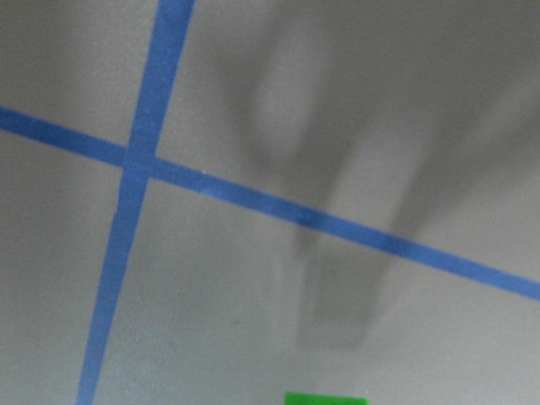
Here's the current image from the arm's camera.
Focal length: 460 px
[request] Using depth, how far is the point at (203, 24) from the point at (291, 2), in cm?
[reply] Roughly 2.7cm.
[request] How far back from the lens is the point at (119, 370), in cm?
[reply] Roughly 26.3cm.
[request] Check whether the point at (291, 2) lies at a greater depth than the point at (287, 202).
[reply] No.
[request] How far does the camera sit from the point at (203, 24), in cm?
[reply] Roughly 14.2cm.
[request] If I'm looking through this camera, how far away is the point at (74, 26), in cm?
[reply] Roughly 14.5cm.
